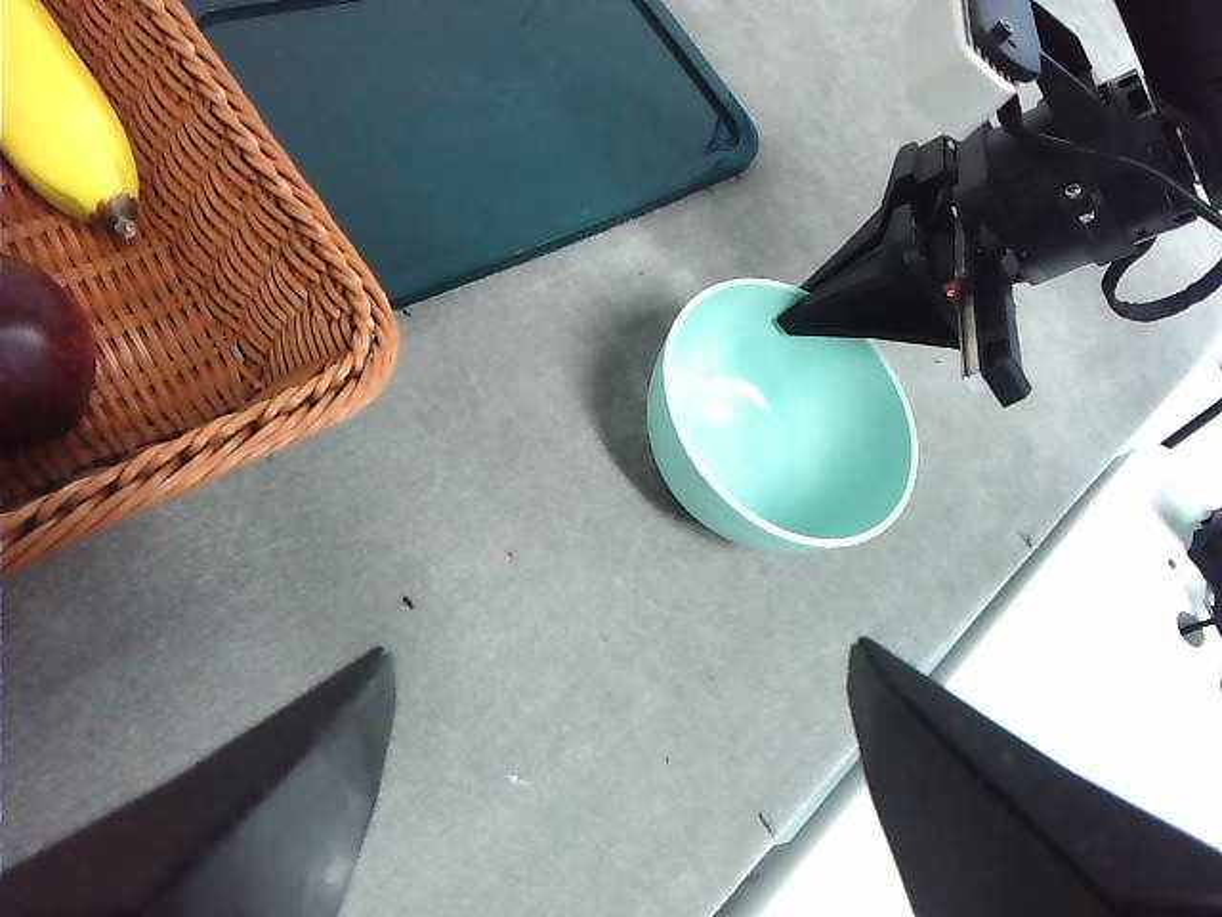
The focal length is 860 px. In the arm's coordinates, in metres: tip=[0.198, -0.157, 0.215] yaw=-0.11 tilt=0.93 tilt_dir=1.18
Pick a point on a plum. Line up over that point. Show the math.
Plum: at (33, 356)
Where the gripper would land: (419, 837)
Error right in the picture ≈ -0.127 m
Error up in the picture ≈ 0.107 m
Picture right, in the arm's axes = (cos(yaw), sin(yaw)) = (cos(-0.11), sin(-0.11)) = (0.994, -0.110)
Picture up, in the arm's axes = (-sin(yaw), cos(yaw)) = (0.110, 0.994)
Move = error right × picture right + error up × picture up = -0.127 × (0.994, -0.110) + 0.107 × (0.110, 0.994) = (-0.114, 0.120) m
Target = tip + move = (0.198, -0.157) + (-0.114, 0.120) = (0.084, -0.037) m
Length of the move = √((-0.114)² + 0.120²) = 0.166 m
Lined up before the move (within 0.02 m)? 0.166 ≥ 0.02, so no
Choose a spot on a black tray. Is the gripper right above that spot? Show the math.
Black tray: at (442, 115)
Where the gripper would land: (419, 837)
Error right in the picture ≈ -0.028 m (as if seen from straight overhead; perspective puts the point's pixel right of the landing spot)
Error up in the picture ≈ 0.305 m
Picture right, in the arm's axes = (cos(yaw), sin(yaw)) = (cos(-0.11), sin(-0.11)) = (0.994, -0.110)
Picture up, in the arm's axes = (-sin(yaw), cos(yaw)) = (0.110, 0.994)
Move = error right × picture right + error up × picture up = -0.028 × (0.994, -0.110) + 0.305 × (0.110, 0.994) = (0.006, 0.306) m
Target = tip + move = (0.198, -0.157) + (0.006, 0.306) = (0.204, 0.149) m
Length of the move = √(0.006² + 0.306²) = 0.306 m
Lined up (within 0.02 m)? 0.306 ≥ 0.02, so no
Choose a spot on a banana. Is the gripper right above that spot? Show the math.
Banana: at (56, 104)
Where the gripper would land: (419, 837)
Error right in the picture ≈ -0.150 m
Error up in the picture ≈ 0.204 m
Picture right, in the arm's axes = (cos(yaw), sin(yaw)) = (cos(-0.11), sin(-0.11)) = (0.994, -0.110)
Picture up, in the arm's axes = (-sin(yaw), cos(yaw)) = (0.110, 0.994)
Move = error right × picture right + error up × picture up = -0.150 × (0.994, -0.110) + 0.204 × (0.110, 0.994) = (-0.127, 0.219) m
Target = tip + move = (0.198, -0.157) + (-0.127, 0.219) = (0.071, 0.062) m
Length of the move = √((-0.127)² + 0.219²) = 0.253 m
Lined up (within 0.02 m)? 0.253 ≥ 0.02, so no
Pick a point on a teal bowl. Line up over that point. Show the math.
Teal bowl: at (783, 419)
Where the gripper would land: (419, 837)
Error right in the picture ≈ 0.148 m
Error up in the picture ≈ 0.185 m
Picture right, in the arm's axes = (cos(yaw), sin(yaw)) = (cos(-0.11), sin(-0.11)) = (0.994, -0.110)
Picture up, in the arm's axes = (-sin(yaw), cos(yaw)) = (0.110, 0.994)
Move = error right × picture right + error up × picture up = 0.148 × (0.994, -0.110) + 0.185 × (0.110, 0.994) = (0.167, 0.168) m
Target = tip + move = (0.198, -0.157) + (0.167, 0.168) = (0.365, 0.011) m
Length of the move = √(0.167² + 0.168²) = 0.237 m
Lined up before the move (within 0.02 m)? 0.237 ≥ 0.02, so no
